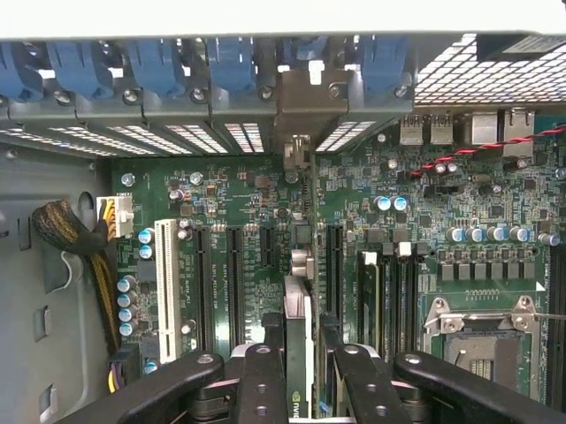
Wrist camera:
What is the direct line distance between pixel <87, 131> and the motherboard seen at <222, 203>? 0.099 m.
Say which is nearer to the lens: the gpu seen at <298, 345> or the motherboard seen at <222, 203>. The gpu.
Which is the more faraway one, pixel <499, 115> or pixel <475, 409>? Pixel <499, 115>.
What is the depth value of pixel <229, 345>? 0.218 m.
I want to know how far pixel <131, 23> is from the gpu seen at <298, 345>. 0.118 m.
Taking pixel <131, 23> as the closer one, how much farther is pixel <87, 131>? 0.061 m.
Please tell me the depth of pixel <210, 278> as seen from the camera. 0.214 m.
